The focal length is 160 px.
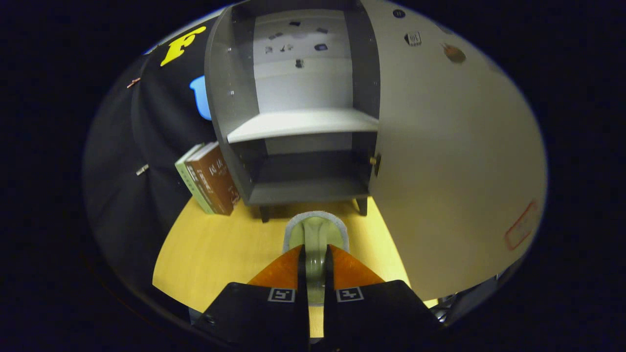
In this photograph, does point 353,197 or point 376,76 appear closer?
point 376,76

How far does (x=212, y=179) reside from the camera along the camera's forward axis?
42.4 cm

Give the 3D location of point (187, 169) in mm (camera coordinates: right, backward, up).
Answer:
(-402, -376, 44)

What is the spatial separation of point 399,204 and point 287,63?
584 millimetres

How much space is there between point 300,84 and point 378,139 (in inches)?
14.35

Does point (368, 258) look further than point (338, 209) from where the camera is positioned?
No

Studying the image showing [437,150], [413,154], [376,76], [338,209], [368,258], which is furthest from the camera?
[338,209]

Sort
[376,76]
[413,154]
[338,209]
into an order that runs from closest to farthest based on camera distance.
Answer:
[413,154] → [376,76] → [338,209]

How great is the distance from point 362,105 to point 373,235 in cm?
44.6

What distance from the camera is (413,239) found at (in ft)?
0.727

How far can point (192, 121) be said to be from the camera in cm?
50.5

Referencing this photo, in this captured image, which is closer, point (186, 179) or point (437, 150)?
point (437, 150)

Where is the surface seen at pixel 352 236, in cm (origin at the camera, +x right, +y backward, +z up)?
(10.1, -42.7, -17.7)

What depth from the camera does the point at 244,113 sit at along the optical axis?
0.381 meters

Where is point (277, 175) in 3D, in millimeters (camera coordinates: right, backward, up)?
(-129, -507, 26)

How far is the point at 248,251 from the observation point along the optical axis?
39.4 cm

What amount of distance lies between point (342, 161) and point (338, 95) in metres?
0.280

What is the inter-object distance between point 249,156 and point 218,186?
16.7cm

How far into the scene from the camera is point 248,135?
299 millimetres

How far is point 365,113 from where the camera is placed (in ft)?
1.350

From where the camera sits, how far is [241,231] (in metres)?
0.455

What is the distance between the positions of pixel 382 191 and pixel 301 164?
311 millimetres

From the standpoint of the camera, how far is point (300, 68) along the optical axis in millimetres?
412
